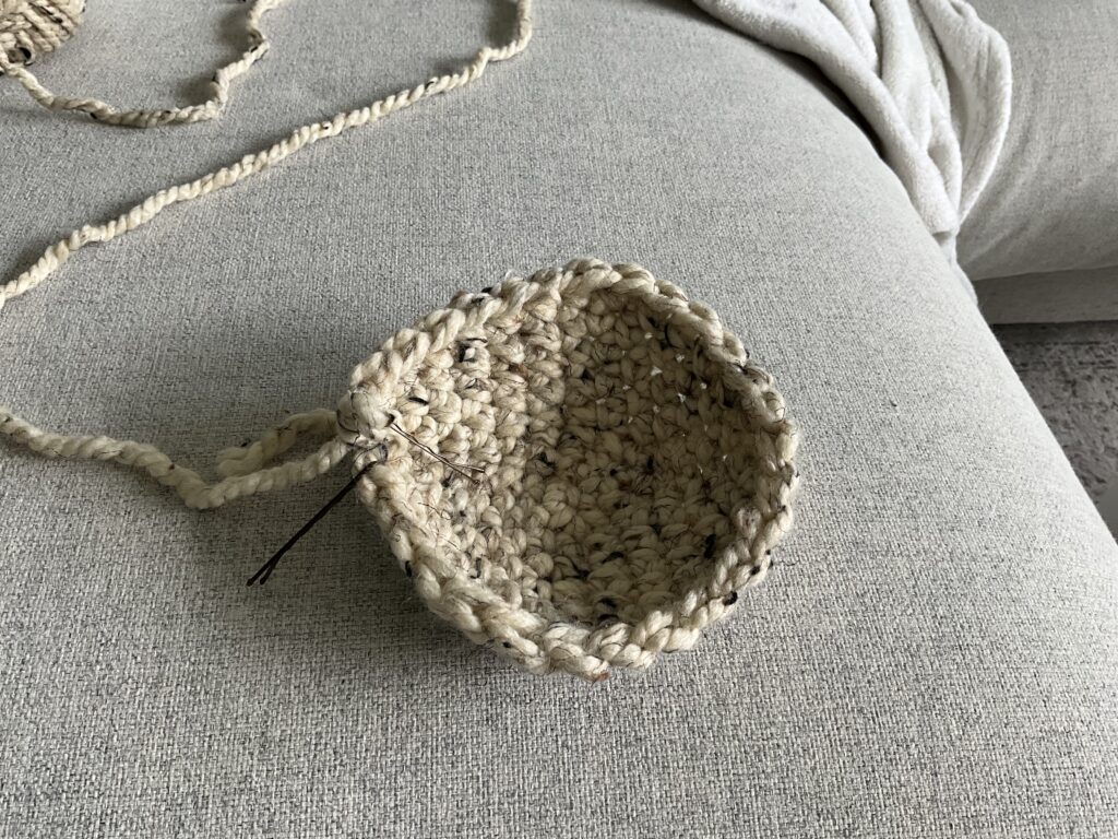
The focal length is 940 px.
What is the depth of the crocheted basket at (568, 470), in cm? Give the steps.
Endpoints: (336, 418), (788, 418)
Physical span ≈ 12.8 cm
Apparent span = 788 - 336 = 452 px
Depth = focal length · physical span / apparent span = 940 · 12.8 / 452 = 26.6 cm
